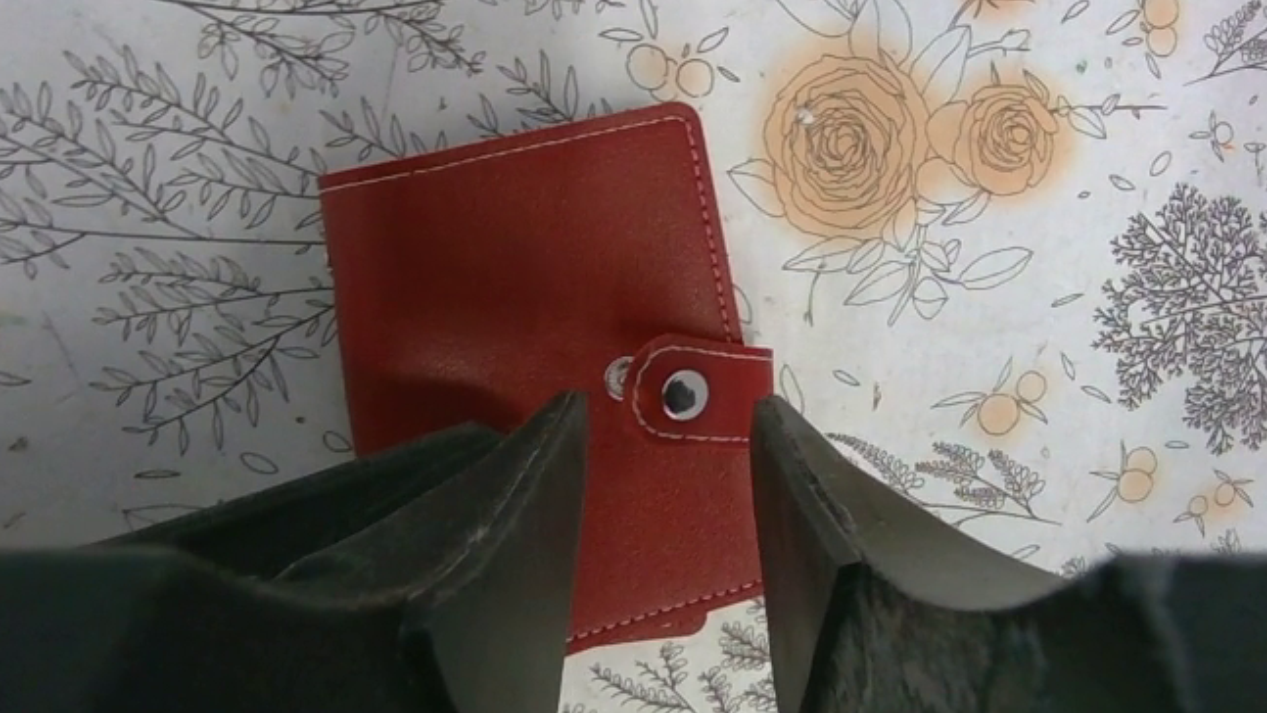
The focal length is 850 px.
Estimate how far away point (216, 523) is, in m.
0.136
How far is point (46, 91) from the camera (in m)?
0.153
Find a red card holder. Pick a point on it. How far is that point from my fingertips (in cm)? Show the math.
Where the fingertips would meet: pixel (667, 415), depth ≈ 14.9 cm
Red card holder: pixel (527, 253), depth ≈ 16.4 cm
Forward = object depth - fingertip depth = 16.4 - 14.9 = 1.5 cm
Right of the fingertips ≈ -2.7 cm
Down from the fingertips ≈ -2.9 cm
Straight-line distance = √(forward² + right² + down²) = √(1.5² + (-2.7)² + (-2.9)²) = 4.2 cm
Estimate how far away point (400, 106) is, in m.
0.168
